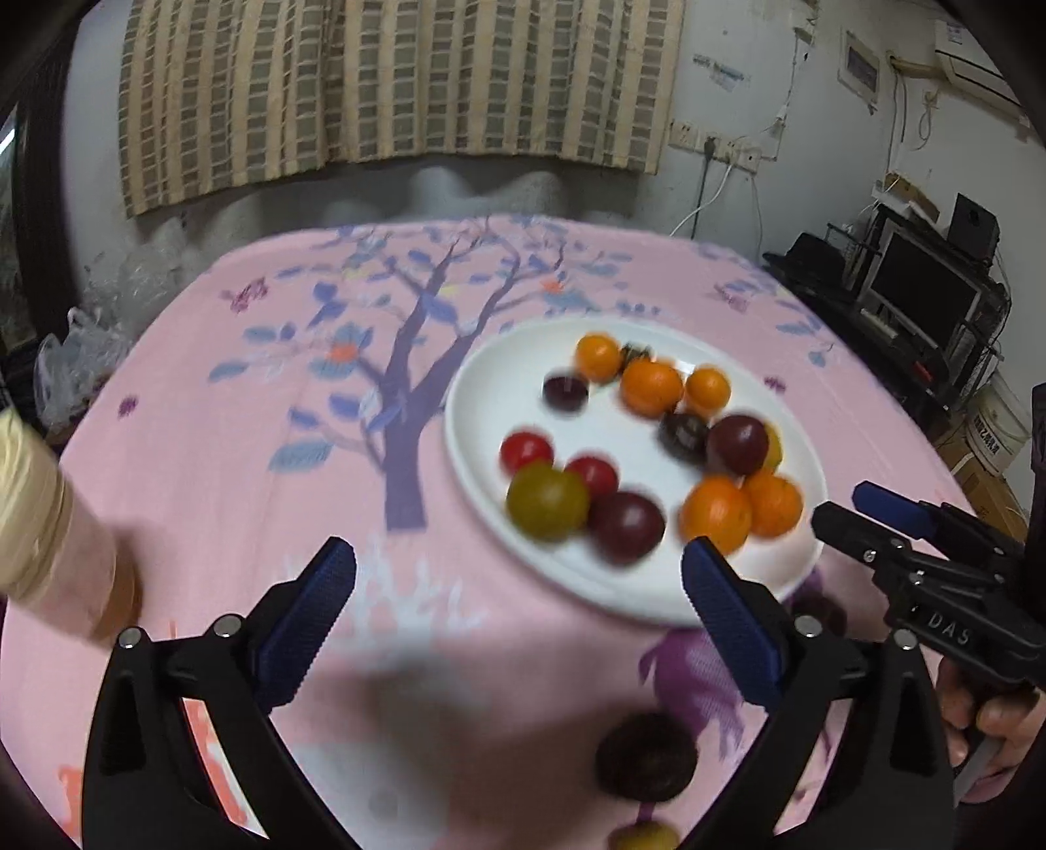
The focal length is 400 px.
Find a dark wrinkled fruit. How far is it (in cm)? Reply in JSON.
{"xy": [564, 393], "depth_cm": 25.5}
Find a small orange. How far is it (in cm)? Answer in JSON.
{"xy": [717, 512], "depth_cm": 18.2}
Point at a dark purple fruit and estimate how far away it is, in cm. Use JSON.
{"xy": [626, 524], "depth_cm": 17.0}
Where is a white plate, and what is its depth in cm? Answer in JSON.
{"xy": [495, 393], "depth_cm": 26.4}
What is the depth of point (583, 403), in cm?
26.0
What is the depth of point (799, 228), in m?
1.024
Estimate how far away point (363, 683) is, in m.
0.142
